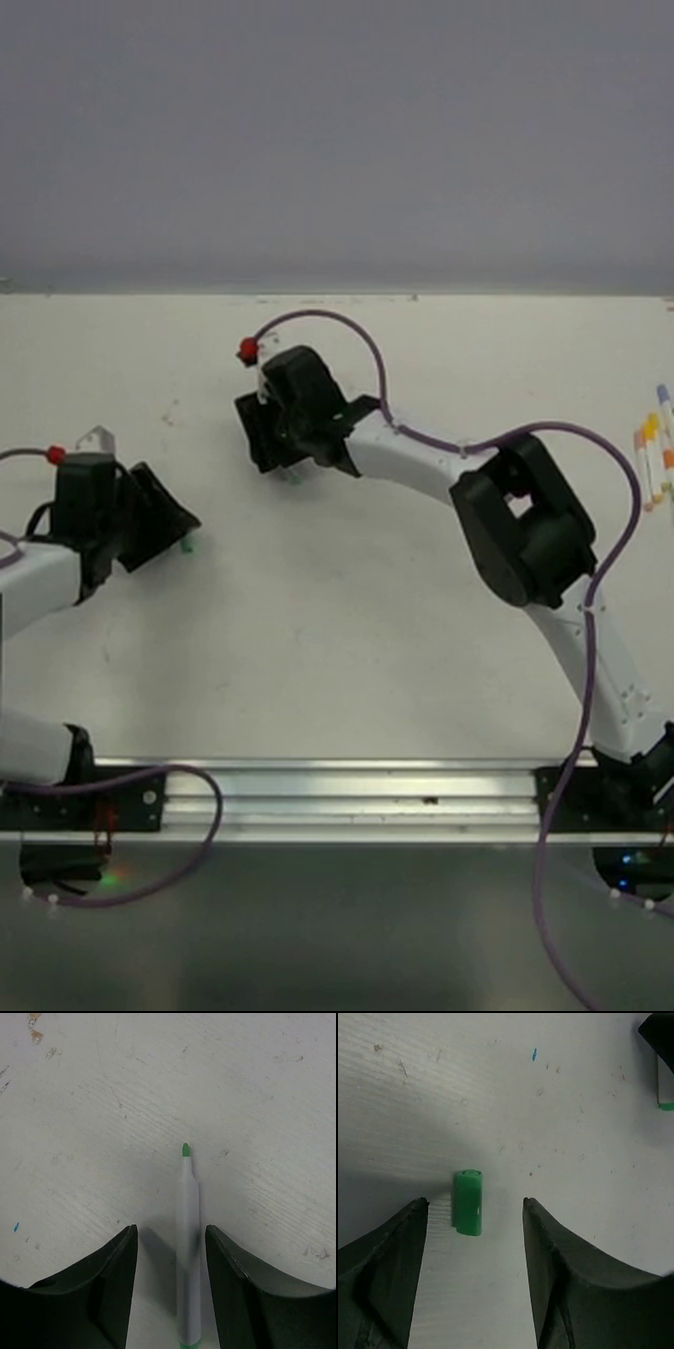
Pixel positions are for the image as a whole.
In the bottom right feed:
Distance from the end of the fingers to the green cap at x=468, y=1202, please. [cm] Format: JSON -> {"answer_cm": 0.9}
